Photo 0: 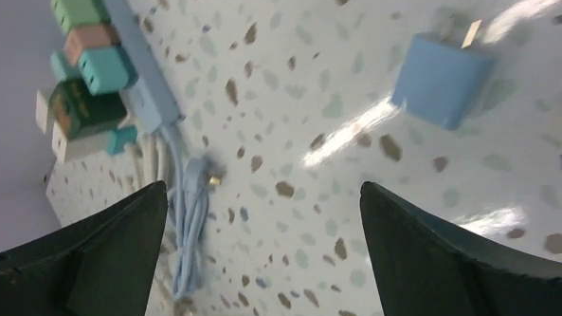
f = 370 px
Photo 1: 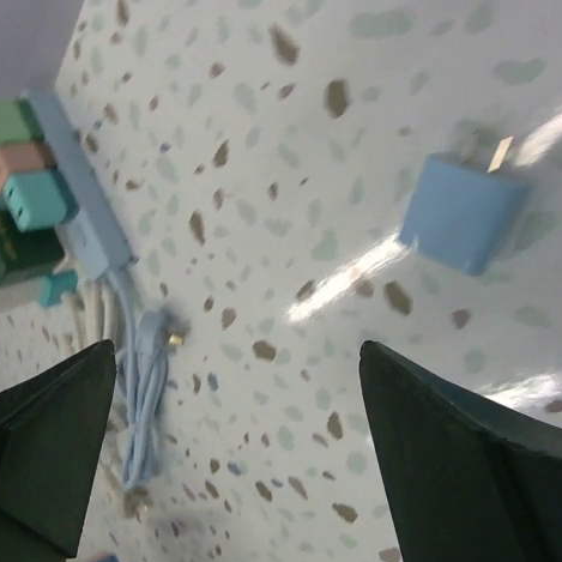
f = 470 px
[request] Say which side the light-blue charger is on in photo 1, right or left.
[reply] right
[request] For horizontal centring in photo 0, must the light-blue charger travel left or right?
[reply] left
